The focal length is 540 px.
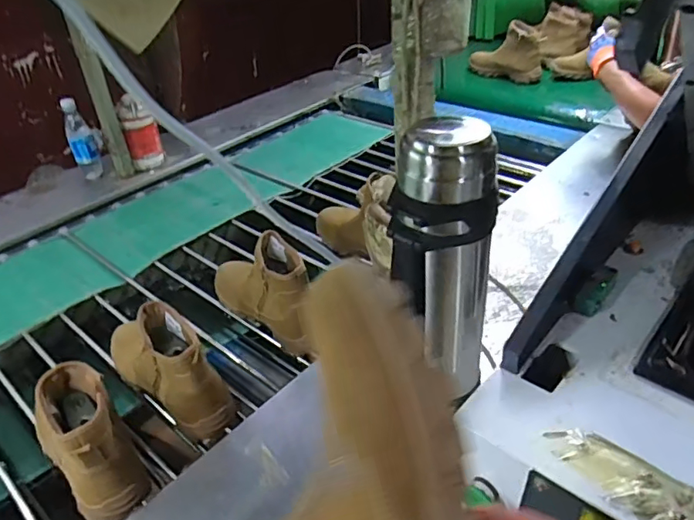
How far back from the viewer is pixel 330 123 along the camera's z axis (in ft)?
5.468

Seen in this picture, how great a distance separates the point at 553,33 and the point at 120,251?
1.612 meters

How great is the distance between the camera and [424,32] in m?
0.661

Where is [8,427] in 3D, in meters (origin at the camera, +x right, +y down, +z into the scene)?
(-0.774, 0.382, 1.237)

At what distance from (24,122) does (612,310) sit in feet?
8.473

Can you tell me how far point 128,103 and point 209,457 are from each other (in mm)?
981

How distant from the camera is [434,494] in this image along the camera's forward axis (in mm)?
270

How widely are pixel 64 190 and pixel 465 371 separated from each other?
3.995 ft

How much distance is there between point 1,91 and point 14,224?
4.608 ft

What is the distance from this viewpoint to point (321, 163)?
59.01 inches

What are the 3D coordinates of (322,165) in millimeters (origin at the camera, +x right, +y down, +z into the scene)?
(-68, -261, 1491)

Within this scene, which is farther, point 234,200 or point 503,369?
point 234,200

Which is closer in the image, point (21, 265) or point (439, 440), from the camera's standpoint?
point (439, 440)

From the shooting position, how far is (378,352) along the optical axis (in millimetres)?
297

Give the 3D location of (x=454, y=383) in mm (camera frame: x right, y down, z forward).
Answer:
(139, 160, 700)

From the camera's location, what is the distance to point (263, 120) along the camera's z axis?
1662mm

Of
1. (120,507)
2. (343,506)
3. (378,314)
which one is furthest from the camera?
(120,507)

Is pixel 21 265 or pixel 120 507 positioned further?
pixel 21 265

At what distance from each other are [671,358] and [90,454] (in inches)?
26.28

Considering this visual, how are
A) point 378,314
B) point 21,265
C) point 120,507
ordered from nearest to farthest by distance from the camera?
point 378,314 < point 120,507 < point 21,265

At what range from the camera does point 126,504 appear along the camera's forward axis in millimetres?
671

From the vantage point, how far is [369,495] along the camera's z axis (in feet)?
0.874

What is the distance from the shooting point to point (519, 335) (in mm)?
618
